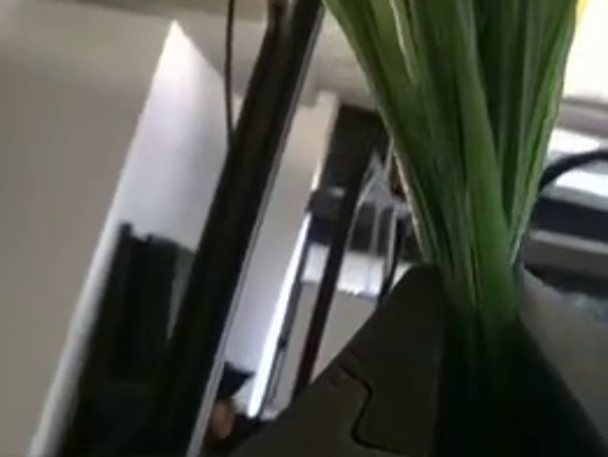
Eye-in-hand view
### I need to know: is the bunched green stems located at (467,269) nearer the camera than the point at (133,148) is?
yes

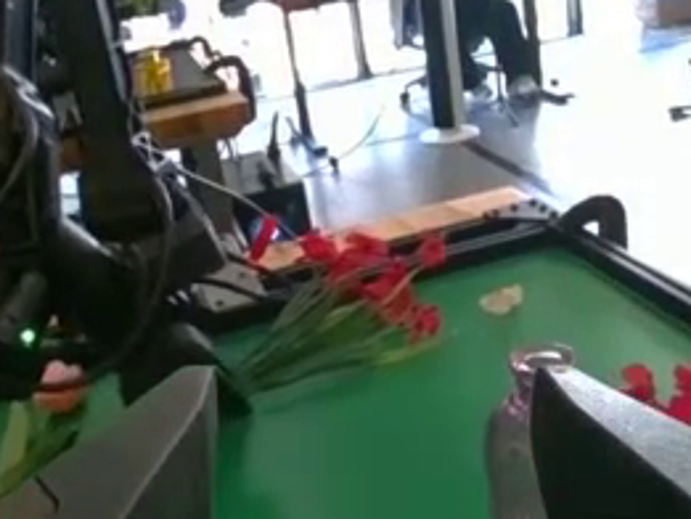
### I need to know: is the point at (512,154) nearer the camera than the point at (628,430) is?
no

